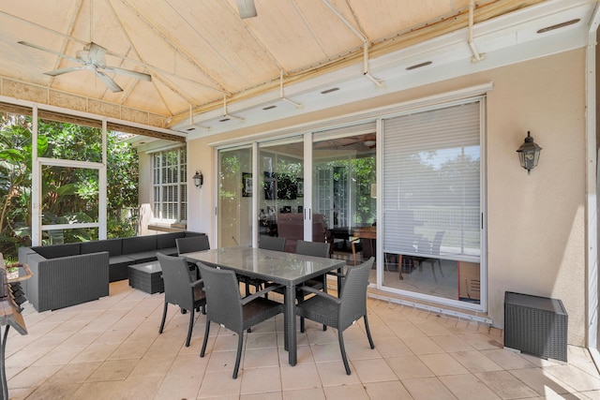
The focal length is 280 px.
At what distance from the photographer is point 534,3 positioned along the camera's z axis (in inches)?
96.9

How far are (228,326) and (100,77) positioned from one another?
3331mm

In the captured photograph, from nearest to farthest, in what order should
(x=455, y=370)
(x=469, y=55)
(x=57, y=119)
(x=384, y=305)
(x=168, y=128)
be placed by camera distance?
(x=455, y=370) → (x=469, y=55) → (x=384, y=305) → (x=57, y=119) → (x=168, y=128)

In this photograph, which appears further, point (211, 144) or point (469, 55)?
point (211, 144)

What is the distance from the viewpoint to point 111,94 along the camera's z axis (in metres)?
5.34

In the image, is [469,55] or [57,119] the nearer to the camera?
[469,55]

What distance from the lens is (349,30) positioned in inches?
131

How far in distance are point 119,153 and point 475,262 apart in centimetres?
783

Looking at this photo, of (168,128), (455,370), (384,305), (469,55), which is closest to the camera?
(455,370)

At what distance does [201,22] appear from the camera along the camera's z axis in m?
3.68

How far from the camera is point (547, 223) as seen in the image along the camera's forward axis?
112 inches

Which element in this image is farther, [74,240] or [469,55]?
[74,240]

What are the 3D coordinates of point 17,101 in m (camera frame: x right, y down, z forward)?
(-4.48, -1.56, 4.47)

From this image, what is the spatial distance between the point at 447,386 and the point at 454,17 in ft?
11.2

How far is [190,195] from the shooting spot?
6.73m

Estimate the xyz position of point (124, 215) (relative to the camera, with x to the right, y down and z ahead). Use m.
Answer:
(-4.19, 0.38, 6.72)

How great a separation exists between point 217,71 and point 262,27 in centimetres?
131

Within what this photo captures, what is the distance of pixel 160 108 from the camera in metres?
6.08

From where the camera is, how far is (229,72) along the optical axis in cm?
449

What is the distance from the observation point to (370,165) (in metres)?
4.20

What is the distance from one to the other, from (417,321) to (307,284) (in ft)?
4.46

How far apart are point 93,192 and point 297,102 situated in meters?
4.21

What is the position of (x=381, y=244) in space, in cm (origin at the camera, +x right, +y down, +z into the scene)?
(116, 64, 403)
